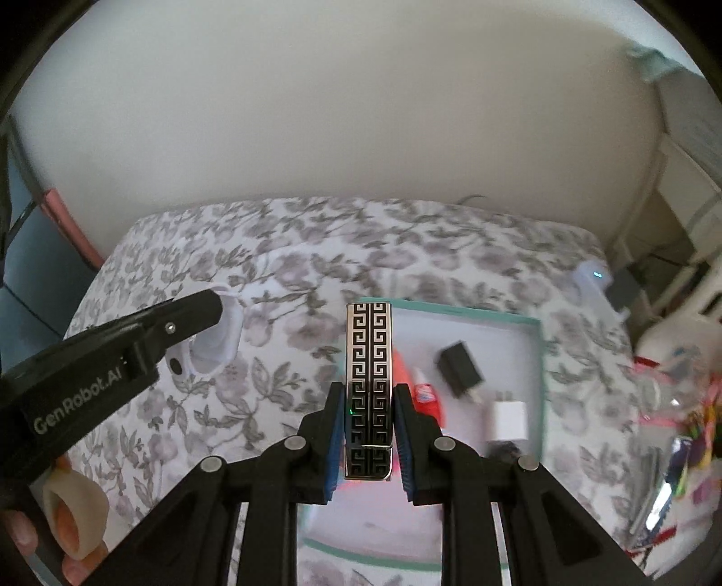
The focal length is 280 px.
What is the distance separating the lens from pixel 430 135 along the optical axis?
39.8 centimetres

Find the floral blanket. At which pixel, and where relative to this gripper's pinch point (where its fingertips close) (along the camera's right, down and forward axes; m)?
(316, 253), offset (-0.081, -0.140, 0.306)

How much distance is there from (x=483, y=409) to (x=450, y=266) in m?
0.212

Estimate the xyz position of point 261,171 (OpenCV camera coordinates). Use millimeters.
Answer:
(-230, -321, 519)

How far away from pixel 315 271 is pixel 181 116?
51.8 cm

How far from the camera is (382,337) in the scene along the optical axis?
4.76 inches

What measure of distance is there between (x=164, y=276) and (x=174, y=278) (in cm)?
4.0

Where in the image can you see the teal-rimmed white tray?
[539, 361]

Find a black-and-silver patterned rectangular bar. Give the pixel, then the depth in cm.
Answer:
(368, 390), 11.2 cm

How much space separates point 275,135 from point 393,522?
0.648m

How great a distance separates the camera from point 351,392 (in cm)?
11.2

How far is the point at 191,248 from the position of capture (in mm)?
504

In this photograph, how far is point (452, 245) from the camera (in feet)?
1.360

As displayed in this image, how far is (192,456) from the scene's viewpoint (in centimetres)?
28.0

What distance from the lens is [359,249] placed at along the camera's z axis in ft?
1.406

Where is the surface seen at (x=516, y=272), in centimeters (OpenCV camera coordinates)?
(22.8, -6.9, 37.6)

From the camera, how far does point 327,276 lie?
0.406 meters

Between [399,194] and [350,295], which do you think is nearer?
[350,295]

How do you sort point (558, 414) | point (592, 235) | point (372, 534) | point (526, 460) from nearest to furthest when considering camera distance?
point (526, 460)
point (372, 534)
point (558, 414)
point (592, 235)

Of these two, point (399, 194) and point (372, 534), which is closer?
point (372, 534)
